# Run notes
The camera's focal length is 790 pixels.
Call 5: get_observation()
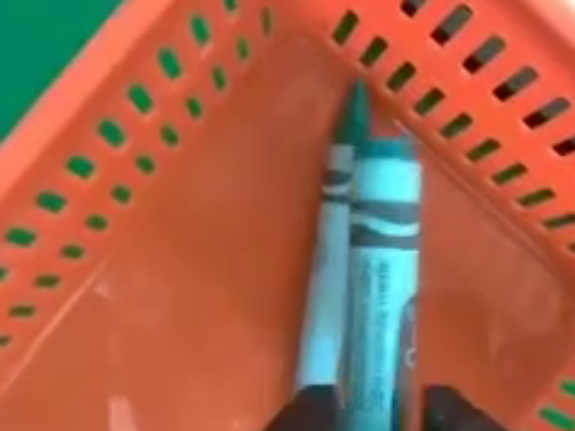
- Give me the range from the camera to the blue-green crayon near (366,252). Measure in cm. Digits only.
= 9.8
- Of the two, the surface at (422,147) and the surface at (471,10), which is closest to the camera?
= surface at (471,10)
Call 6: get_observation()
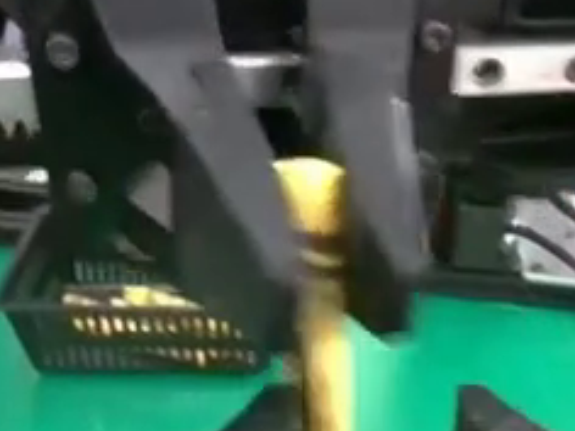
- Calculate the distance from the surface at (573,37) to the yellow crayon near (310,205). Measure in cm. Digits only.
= 10.0
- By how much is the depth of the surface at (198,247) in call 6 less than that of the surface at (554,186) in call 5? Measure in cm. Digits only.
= 2.7
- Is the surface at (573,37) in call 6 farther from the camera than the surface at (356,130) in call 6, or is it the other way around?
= surface at (573,37) in call 6
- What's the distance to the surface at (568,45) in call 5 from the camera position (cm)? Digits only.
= 11.6
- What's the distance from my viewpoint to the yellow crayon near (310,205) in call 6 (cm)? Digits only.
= 10.1
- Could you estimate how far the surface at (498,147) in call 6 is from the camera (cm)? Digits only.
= 18.6
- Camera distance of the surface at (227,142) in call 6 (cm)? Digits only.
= 10.9
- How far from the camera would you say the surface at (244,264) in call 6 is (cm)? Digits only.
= 10.1
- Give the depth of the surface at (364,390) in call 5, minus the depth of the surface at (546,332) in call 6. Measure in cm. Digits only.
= -39.3
